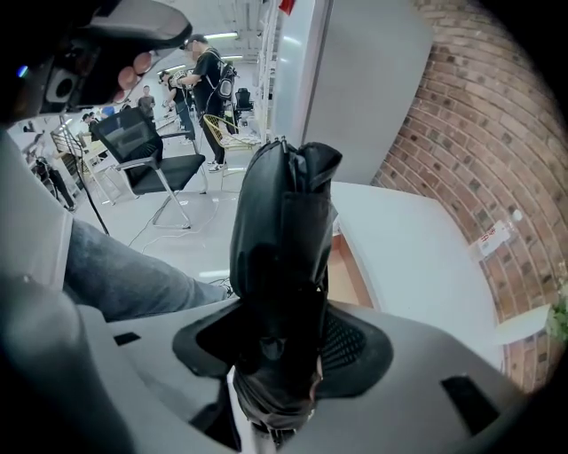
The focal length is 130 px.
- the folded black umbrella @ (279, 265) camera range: 7.3 centimetres
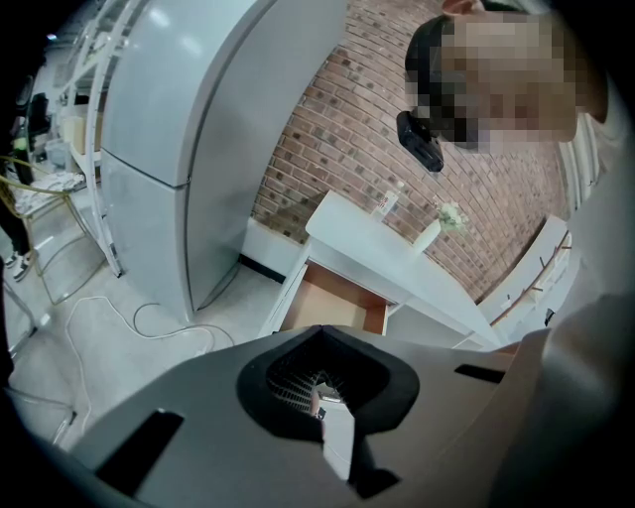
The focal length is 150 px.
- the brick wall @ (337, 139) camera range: 63.1 centimetres
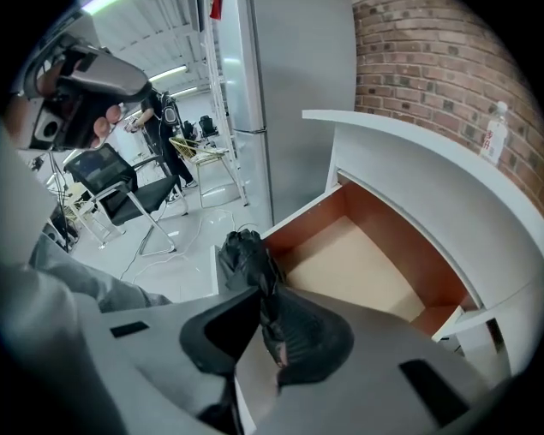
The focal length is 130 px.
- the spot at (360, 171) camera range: 16.2 centimetres
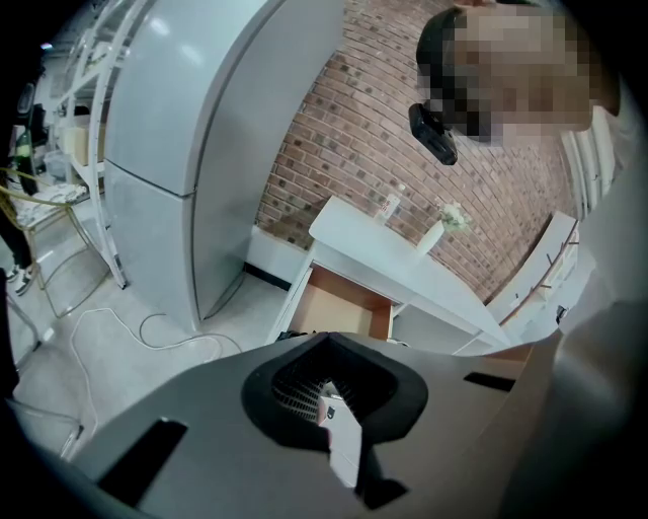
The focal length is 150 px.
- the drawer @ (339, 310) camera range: 47.7 centimetres
